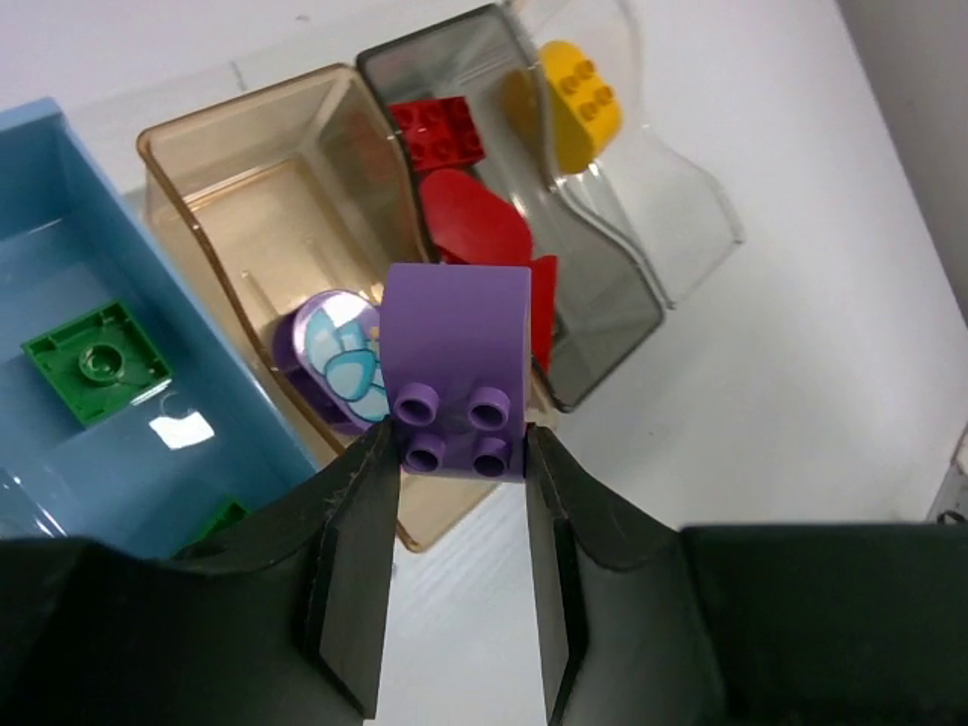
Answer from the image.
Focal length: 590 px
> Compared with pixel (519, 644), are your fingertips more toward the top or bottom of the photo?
top
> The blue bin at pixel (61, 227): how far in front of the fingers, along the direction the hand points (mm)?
approximately 91 mm
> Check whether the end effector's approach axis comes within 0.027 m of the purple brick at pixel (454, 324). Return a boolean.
false
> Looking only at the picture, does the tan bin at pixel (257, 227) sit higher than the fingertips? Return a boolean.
true
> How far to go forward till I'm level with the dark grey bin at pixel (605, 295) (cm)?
approximately 13.8 cm
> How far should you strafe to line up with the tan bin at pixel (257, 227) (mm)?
left by 90 mm
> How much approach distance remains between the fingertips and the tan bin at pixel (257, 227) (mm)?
approximately 123 mm
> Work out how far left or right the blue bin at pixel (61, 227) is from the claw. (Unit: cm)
left by 14.6 cm
